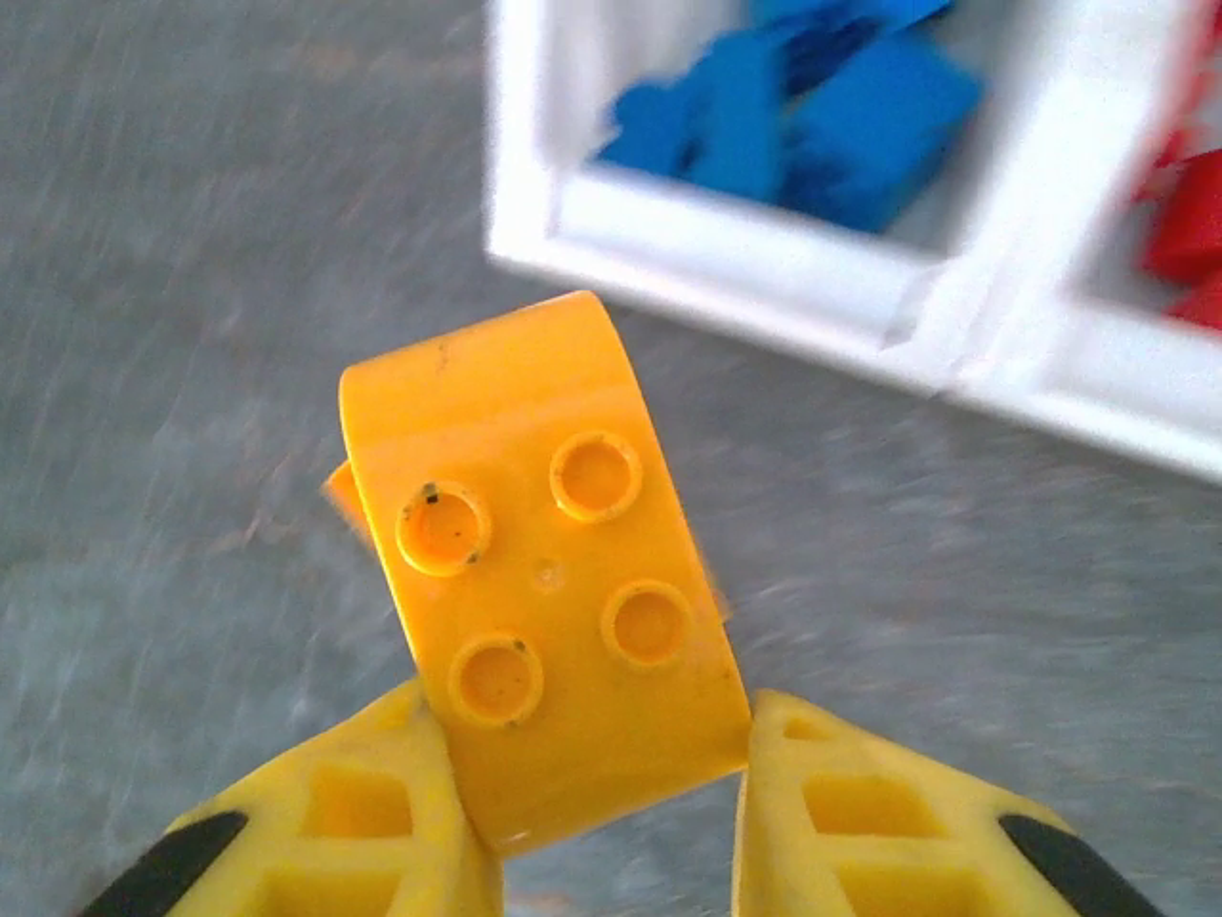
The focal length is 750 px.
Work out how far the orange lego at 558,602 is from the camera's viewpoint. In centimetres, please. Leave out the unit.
7.6
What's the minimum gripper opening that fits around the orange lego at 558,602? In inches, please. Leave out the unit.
1.2
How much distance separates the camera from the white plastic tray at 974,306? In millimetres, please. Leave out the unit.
158
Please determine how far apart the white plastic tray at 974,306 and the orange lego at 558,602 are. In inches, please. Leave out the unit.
4.9
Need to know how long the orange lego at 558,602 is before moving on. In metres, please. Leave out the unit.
0.055
